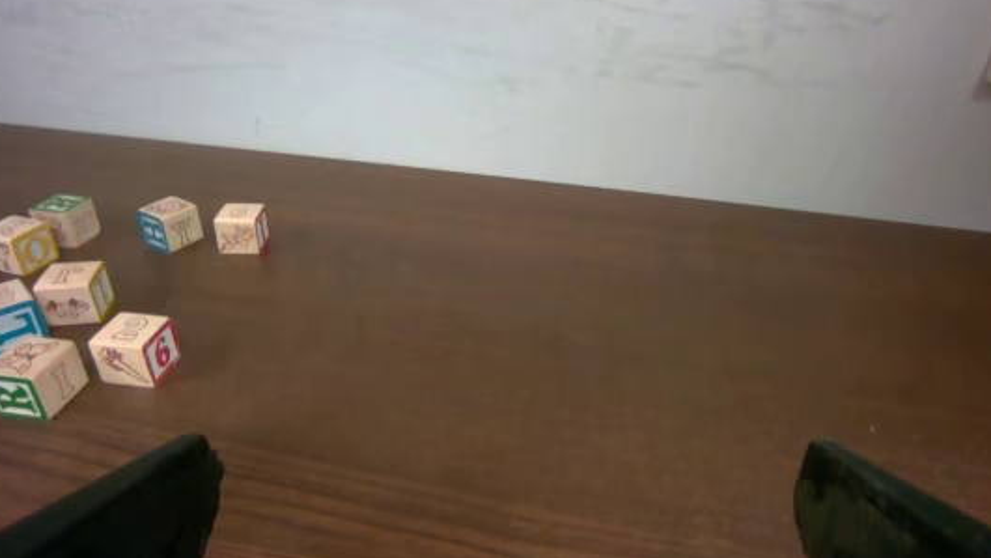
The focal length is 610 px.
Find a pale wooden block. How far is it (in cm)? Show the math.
Position in the image: (34, 377)
Opposite edges: (9, 346), (60, 409)
Size in pixels = sqrt((60 - 9)**2 + (409 - 346)**2) = 81 px
Real size ~ 4.2 cm
Distance = focal length * real size / size in pixels = 610 * 4.2 / 81 = 31.6 cm
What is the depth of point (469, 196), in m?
0.583
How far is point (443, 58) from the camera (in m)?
0.584
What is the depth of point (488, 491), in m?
0.292
